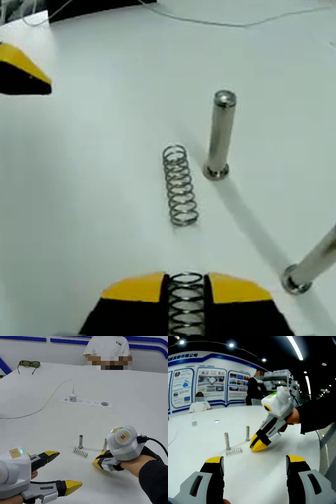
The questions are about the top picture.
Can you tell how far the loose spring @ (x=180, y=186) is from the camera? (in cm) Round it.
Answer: 16 centimetres
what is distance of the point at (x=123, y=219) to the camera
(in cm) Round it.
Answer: 15 centimetres
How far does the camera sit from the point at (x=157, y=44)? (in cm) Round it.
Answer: 31 centimetres
